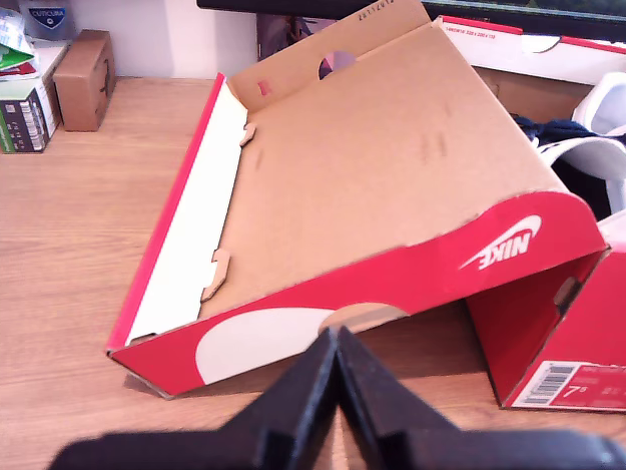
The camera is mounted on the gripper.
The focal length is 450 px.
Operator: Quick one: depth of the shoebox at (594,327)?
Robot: It's roughly 0.199 m from the lens.
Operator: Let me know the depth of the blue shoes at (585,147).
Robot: About 0.286 m.
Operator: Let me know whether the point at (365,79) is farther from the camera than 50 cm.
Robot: no
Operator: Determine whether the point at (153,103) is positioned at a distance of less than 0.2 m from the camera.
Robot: no
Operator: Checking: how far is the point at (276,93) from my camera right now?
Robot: 0.454 m from the camera.
